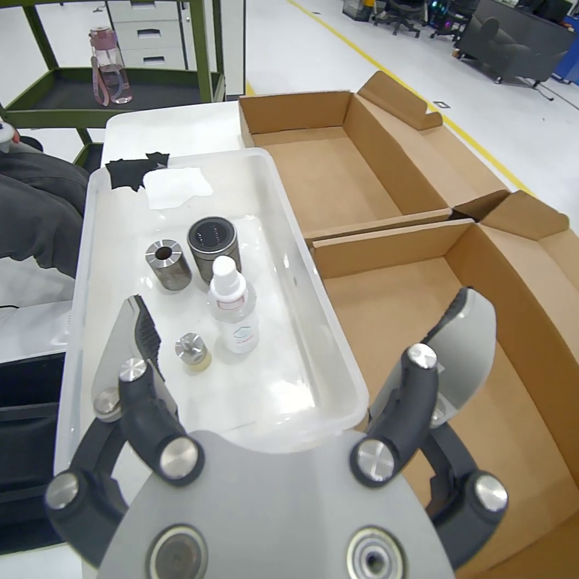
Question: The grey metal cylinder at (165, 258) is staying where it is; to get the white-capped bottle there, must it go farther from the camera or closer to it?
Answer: farther

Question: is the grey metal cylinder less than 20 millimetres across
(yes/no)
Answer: no

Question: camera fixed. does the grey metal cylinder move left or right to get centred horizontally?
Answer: right

